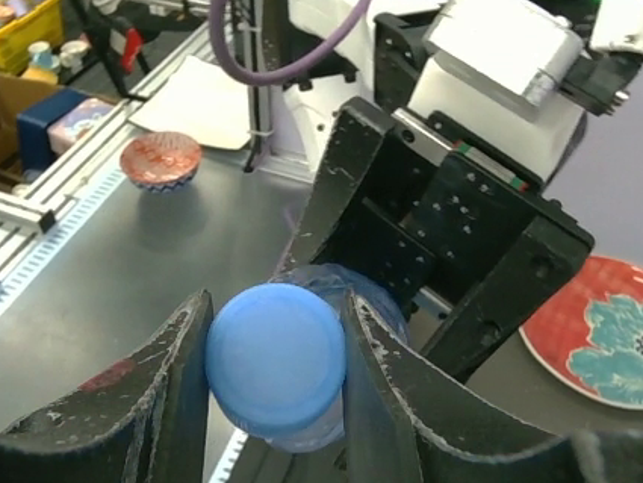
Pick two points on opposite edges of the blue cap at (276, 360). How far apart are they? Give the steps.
Physical size ≈ 3.3 cm
Edge pixels: (276, 283), (276, 436)
Size in the image = 436 − 283 = 153 px
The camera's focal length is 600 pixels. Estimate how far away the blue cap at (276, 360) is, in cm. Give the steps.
Depth = focal length × physical size ÷ size in the image = 600 × 3.3 ÷ 153 = 12.9 cm
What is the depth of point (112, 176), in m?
0.92
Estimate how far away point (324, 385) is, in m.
0.12
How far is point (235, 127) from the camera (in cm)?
97.5
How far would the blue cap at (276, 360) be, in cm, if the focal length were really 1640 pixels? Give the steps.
Depth = focal length × physical size ÷ size in the image = 1640 × 3.3 ÷ 153 = 35.4 cm
